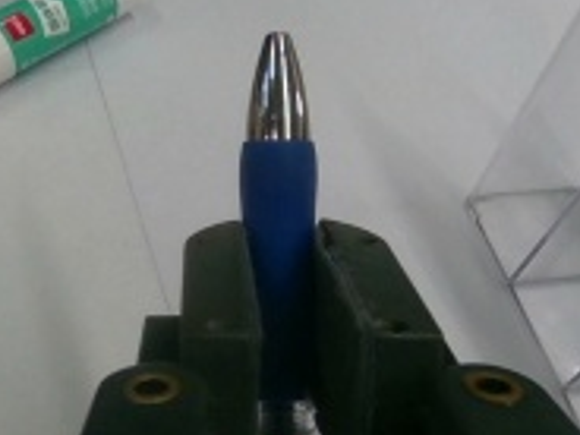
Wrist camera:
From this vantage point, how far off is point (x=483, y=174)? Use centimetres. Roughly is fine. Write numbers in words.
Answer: Twenty-seven centimetres
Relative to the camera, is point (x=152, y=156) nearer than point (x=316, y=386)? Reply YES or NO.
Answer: NO
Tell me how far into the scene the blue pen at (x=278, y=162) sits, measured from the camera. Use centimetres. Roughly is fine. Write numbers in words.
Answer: Nine centimetres
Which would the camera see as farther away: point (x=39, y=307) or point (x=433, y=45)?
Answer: Point (x=433, y=45)
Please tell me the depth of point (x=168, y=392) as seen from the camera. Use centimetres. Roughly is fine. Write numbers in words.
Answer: Seven centimetres
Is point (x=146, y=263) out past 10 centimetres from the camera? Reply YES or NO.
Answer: YES
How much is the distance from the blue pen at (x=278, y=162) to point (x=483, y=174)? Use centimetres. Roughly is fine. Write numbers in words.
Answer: Nineteen centimetres
